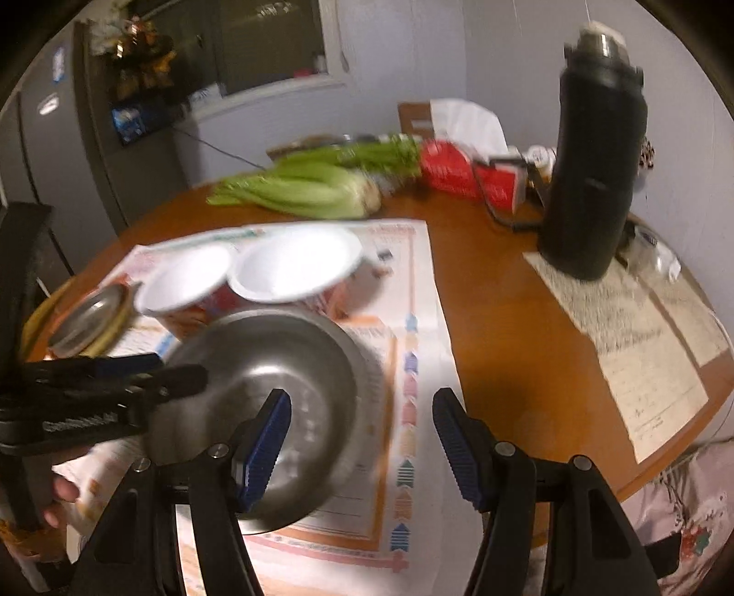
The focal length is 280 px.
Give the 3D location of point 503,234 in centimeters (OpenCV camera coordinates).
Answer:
(17.9, -11.1, 32.0)

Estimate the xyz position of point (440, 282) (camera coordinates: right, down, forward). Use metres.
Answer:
(0.073, -0.037, 0.259)

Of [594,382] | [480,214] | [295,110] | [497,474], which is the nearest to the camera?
[497,474]

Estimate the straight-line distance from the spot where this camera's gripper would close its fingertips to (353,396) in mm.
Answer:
18

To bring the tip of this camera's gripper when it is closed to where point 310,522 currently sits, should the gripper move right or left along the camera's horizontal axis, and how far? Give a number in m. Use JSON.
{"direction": "left", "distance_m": 0.031}

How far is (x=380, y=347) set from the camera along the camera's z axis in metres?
0.21

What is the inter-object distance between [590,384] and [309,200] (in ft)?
1.26

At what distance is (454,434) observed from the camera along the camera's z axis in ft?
0.29

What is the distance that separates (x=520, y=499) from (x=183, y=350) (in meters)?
0.20

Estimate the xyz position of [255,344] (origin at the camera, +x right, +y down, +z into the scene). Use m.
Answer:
(-0.076, 0.016, 0.187)

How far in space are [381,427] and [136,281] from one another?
41.5 centimetres

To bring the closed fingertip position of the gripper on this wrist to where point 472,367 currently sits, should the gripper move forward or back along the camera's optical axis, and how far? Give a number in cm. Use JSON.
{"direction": "forward", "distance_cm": 6.2}

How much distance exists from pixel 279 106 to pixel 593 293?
1.45m

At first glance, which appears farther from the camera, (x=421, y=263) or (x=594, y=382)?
(x=421, y=263)

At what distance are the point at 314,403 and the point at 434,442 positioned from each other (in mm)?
80

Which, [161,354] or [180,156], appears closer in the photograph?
[161,354]

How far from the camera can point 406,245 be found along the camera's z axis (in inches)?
12.08

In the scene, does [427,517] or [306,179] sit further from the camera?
[306,179]

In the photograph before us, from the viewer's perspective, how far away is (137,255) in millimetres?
396

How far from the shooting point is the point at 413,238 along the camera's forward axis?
31.8cm

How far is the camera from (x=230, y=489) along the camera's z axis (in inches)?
2.40

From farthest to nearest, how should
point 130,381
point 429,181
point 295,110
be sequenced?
point 295,110
point 429,181
point 130,381

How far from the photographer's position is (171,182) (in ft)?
3.48

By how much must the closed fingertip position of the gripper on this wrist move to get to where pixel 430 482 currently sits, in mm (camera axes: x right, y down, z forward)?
(36, 55, 8)

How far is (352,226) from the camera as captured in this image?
0.35 meters

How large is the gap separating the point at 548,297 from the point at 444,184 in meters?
0.26

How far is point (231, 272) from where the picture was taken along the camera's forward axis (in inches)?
8.16
